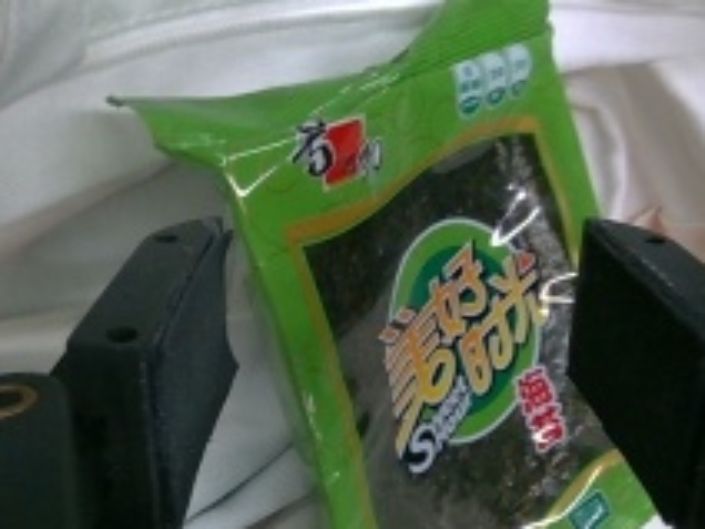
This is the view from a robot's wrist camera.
Q1. Estimate the distance between the camera and the spot at (620, 384). Spell it out.
A1. Four inches.

Q2. From where this photo was taken, how far away is the spot at (417, 254)? Spell it out.
A2. Six inches.

Q3. How far back from the lens is the spot at (144, 21)? Spell it out.
A3. Six inches.

Q4. Is the spot at (513, 164) less than 9 inches out from the lens? Yes or no?
A4. Yes.

Q5. What distance is the spot at (281, 191) from the camera at? Spell it out.
A5. Five inches.

Q6. which one closer to camera, the spot at (147, 314) or the spot at (540, 61)?
A6. The spot at (147, 314).

Q7. What's the length of the vector from the spot at (417, 254) to the spot at (147, 314)? Spell it out.
A7. Three inches.

Q8. Let me check the distance from the spot at (540, 61) to the spot at (144, 21). Spell it out.
A8. Four inches.

